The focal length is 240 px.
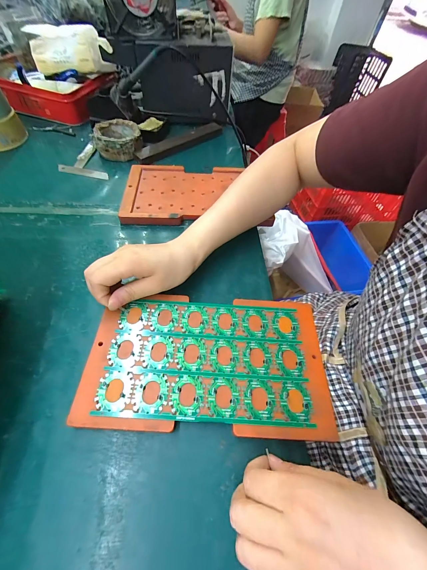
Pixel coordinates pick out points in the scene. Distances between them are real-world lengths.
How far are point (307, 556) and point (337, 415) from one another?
15.5 cm

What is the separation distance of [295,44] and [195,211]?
1.159 meters

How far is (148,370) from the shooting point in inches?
9.37

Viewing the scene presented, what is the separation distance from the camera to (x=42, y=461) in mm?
205

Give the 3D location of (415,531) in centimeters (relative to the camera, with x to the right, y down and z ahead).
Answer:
(12.2, 14.9, 14.5)

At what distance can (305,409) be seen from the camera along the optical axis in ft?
0.739

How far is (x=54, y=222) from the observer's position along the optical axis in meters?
0.363

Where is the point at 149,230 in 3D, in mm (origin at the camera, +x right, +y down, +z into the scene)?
(-98, -82, 366)

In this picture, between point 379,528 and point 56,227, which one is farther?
point 56,227

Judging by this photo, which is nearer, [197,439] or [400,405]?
[400,405]

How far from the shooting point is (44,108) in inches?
19.54

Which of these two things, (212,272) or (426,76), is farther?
(212,272)

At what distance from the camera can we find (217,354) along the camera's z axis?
9.89 inches

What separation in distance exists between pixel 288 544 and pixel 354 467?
147 millimetres

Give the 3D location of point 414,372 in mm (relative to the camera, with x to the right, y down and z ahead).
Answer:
(146, 63, 174)

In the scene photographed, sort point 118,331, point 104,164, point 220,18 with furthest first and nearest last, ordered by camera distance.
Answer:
point 220,18, point 104,164, point 118,331

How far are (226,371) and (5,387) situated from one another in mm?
218

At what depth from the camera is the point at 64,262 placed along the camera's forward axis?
32.5cm

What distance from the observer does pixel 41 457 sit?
0.206 metres

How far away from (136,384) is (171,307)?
0.088 m

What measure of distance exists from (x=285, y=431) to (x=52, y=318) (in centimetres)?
27.5

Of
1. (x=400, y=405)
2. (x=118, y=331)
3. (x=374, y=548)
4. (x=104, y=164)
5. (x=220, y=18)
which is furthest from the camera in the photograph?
(x=220, y=18)

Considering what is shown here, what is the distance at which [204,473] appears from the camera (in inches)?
8.17
